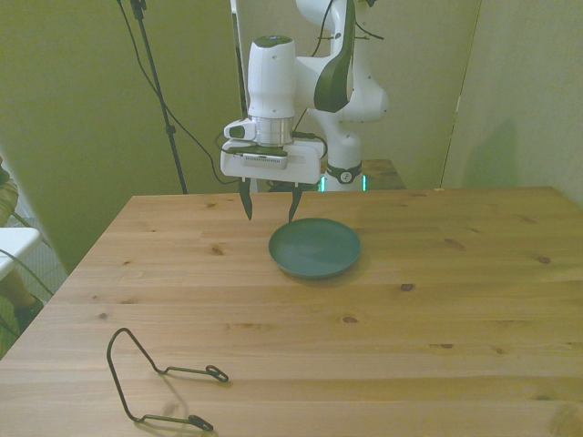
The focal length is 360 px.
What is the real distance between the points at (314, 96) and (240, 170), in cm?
20.3
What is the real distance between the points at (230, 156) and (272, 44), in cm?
21.9
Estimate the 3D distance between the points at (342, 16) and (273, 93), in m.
0.24
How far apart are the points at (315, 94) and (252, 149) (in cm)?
15.7
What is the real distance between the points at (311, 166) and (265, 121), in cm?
12.2
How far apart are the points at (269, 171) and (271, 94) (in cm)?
15.1
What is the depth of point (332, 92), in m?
0.65
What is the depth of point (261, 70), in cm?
59.5
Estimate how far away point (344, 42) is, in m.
0.68
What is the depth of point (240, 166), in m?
0.71
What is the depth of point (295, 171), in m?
0.69
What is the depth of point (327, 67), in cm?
64.6
